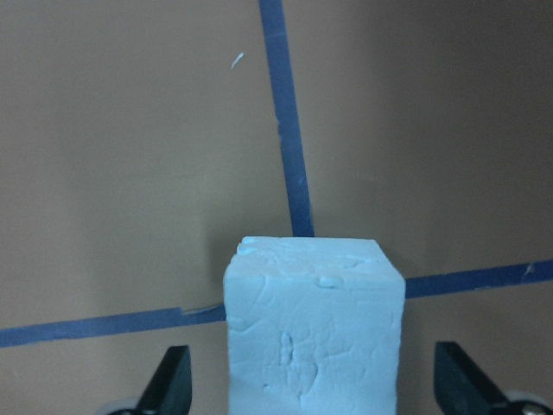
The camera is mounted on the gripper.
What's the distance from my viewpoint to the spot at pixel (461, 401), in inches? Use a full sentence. From the lens, the spot at pixel (461, 401) is about 4.9 in away.
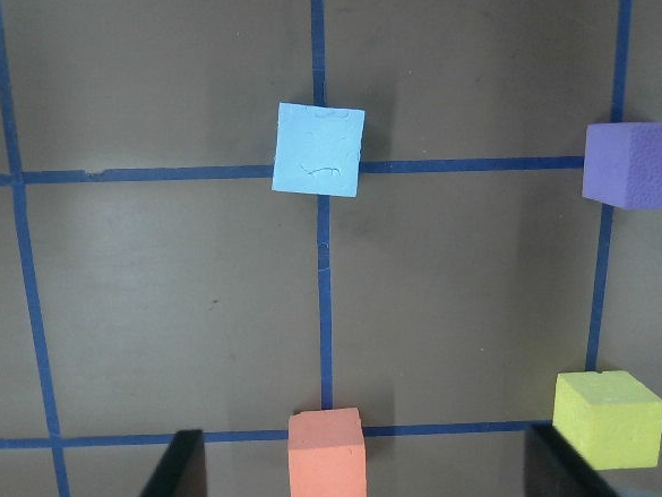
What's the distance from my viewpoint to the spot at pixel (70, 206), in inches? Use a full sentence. From the lens, the spot at pixel (70, 206) is about 16.7 in away.
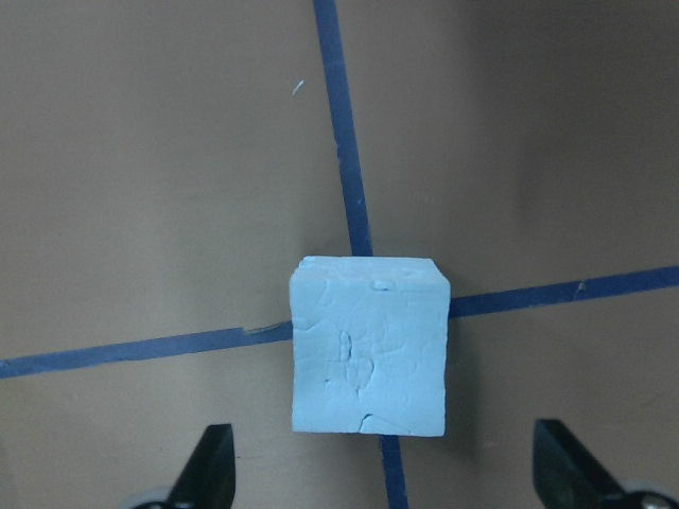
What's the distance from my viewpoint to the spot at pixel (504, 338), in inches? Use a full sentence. From the lens, the spot at pixel (504, 338) is about 9.4 in away.
